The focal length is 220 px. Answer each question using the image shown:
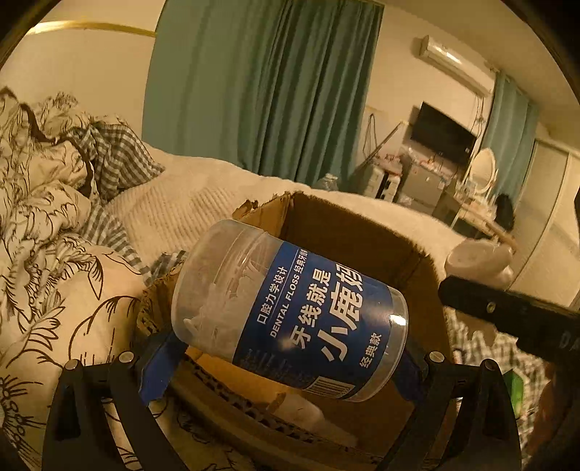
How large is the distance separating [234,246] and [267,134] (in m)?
2.428

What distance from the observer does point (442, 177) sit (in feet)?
5.250

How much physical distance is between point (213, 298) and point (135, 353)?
0.146ft

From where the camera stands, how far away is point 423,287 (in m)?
0.232

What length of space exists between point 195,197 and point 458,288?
0.478m

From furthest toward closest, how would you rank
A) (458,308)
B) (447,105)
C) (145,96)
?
(447,105) > (145,96) > (458,308)

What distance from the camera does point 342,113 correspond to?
187.4 cm

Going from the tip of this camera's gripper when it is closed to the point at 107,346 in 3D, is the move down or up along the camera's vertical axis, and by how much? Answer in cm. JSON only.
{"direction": "down", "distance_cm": 2.6}

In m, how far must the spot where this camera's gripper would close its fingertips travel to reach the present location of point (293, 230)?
0.223

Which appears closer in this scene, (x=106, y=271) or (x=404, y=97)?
(x=106, y=271)

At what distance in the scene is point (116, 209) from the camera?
39.2 cm

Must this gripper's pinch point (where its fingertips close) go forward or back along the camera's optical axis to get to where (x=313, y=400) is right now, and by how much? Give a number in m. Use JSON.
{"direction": "forward", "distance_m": 0.068}

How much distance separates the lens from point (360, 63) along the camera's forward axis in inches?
60.12

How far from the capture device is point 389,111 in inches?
67.70

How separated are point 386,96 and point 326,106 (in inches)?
25.29

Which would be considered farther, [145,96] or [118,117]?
[145,96]

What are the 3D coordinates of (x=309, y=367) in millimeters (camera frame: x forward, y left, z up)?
(73, -10, -43)

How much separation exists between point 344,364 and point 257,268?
0.048 metres

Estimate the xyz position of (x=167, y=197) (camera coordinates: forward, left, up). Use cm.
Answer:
(44.0, 25.1, 11.3)

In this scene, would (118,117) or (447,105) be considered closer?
(118,117)

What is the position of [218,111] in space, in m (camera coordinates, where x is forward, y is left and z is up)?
(1.253, 0.420, 0.922)

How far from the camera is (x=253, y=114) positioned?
176.3cm

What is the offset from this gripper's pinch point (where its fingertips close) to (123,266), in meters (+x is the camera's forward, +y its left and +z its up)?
(0.016, 0.125, 0.021)

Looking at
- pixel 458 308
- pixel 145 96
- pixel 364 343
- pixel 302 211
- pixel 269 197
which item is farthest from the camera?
pixel 145 96

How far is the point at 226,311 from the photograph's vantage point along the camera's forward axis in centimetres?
7.3

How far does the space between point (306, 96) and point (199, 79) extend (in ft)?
4.488

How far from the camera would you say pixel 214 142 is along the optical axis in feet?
4.536
